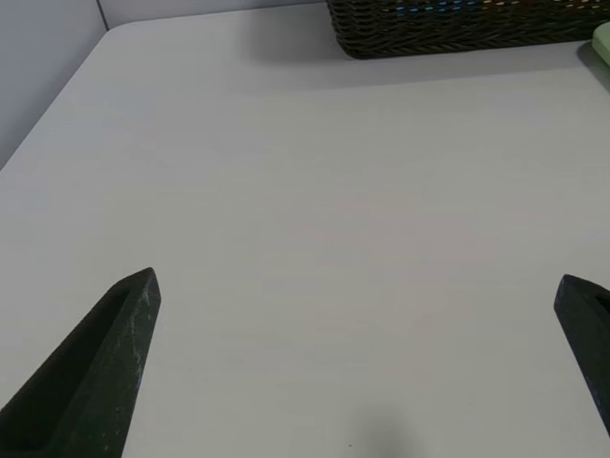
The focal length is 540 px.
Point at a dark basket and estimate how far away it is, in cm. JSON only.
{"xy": [481, 34], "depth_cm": 41.6}
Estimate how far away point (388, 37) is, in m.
0.415
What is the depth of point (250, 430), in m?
0.203
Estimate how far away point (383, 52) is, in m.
0.428
